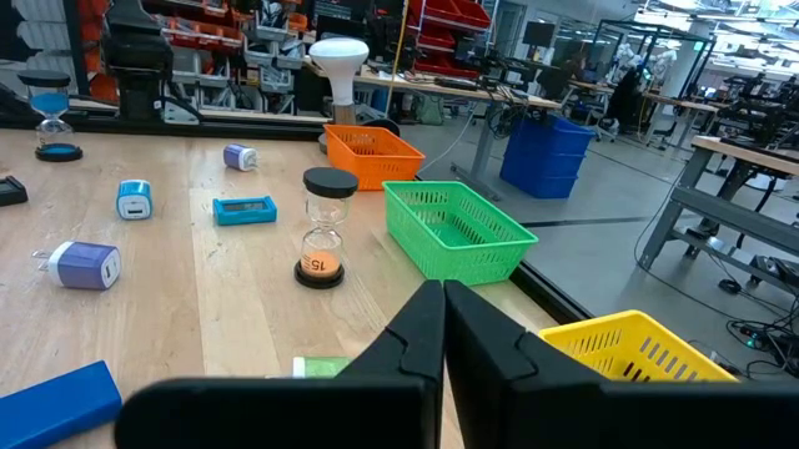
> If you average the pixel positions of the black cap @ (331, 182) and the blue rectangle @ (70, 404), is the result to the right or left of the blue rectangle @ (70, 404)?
right
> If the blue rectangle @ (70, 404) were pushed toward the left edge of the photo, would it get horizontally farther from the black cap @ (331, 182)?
yes
